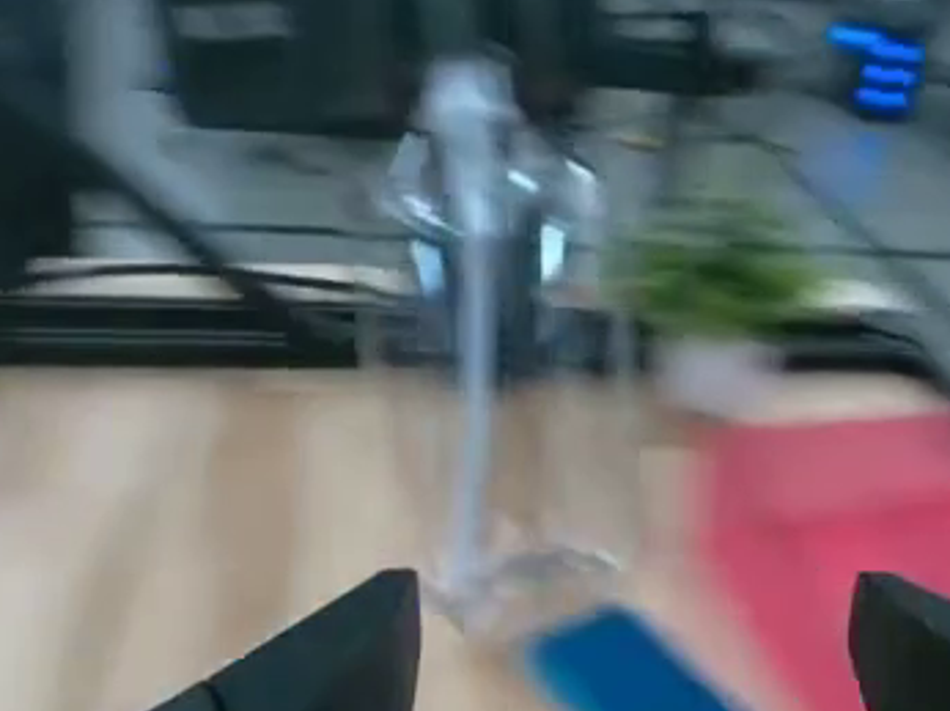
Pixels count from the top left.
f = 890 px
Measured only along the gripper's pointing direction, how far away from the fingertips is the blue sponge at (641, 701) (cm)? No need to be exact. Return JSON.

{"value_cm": 27}

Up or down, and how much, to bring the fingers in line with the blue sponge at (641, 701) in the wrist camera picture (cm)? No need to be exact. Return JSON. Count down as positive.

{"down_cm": 21}

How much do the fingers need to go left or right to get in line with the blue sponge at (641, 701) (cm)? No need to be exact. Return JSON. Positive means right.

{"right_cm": 3}

